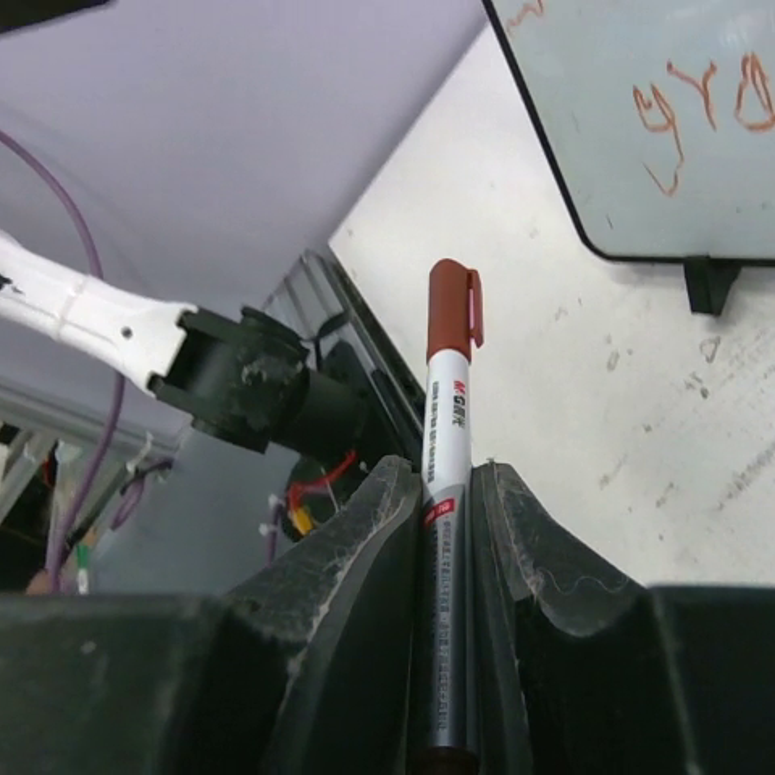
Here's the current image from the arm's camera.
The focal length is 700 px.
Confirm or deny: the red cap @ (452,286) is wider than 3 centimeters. No.
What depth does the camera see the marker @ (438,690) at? Around 10 centimeters.
